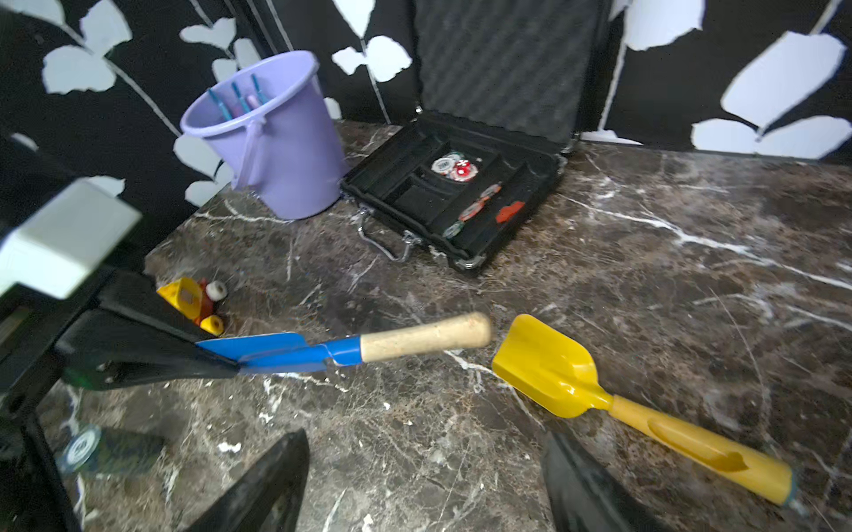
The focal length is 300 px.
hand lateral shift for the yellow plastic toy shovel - Right 11.1cm.
